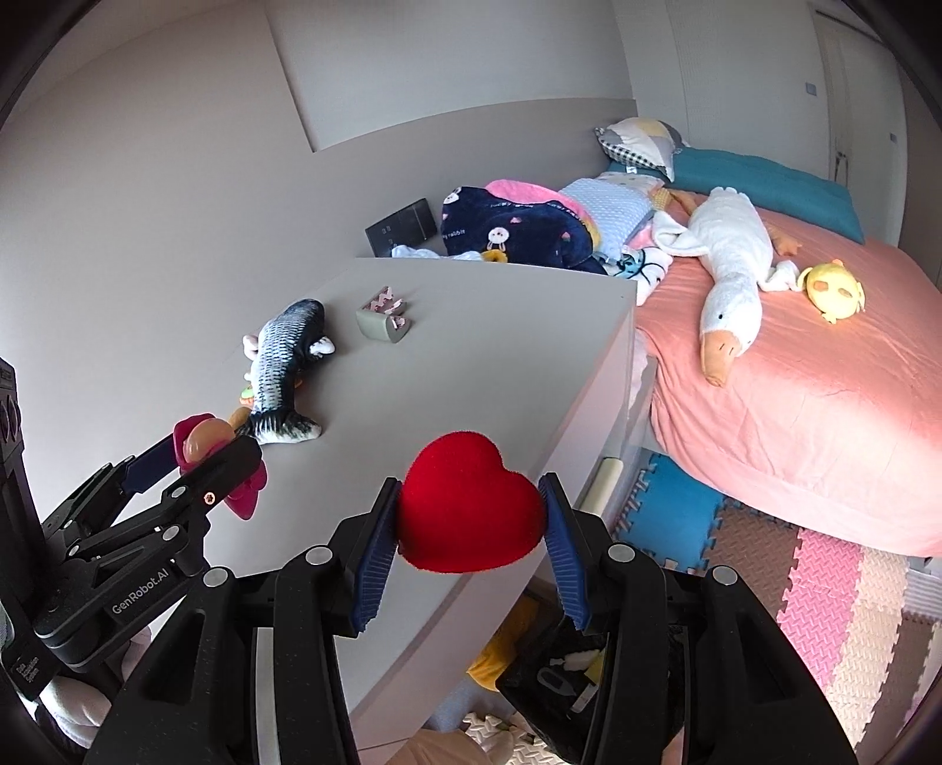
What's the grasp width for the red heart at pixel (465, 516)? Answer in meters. My estimate is 0.043 m.
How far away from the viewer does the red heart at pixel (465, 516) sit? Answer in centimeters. About 10.0 cm.
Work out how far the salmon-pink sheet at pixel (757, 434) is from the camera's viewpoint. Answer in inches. 24.0 in.
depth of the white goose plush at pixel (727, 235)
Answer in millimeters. I'd say 696 mm.
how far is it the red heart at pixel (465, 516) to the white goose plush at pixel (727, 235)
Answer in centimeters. roughly 100.5 cm
